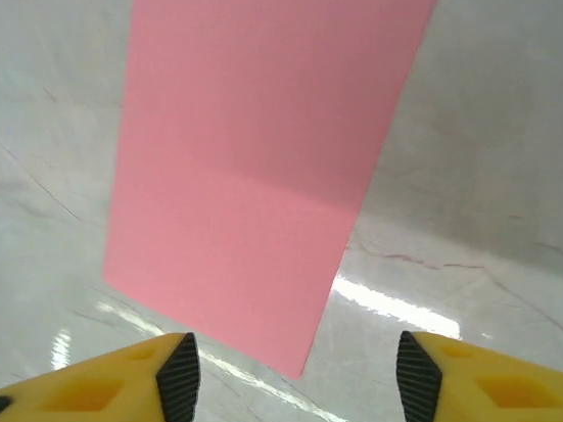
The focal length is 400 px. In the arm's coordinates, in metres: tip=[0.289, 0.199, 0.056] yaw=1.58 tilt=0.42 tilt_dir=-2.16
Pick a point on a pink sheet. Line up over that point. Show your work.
Pink sheet: pixel (270, 61)
Where the gripper would land: (344, 277)
Gap right in the picture ≈ -0.024 m
Gap up in the picture ≈ 0.070 m
Picture right, in the arm's axes = (cos(yaw), sin(yaw)) = (cos(1.58), sin(1.58)) = (-0.009, 1.000)
Picture up, in the arm's axes = (-sin(yaw), cos(yaw)) = (-1.000, -0.009)
Move = gap right × picture right + gap up × picture up = -0.024 × (-0.009, 1.000) + 0.070 × (-1.000, -0.009) = (-0.070, -0.025) m
New position = tip + move = (0.289, 0.199) + (-0.070, -0.025) = (0.219, 0.174) m
Distance to move = √((-0.070)² + (-0.025)²) = 0.074 m
Lined up before moving (within 0.02 m)? 0.074 ≥ 0.02, so no
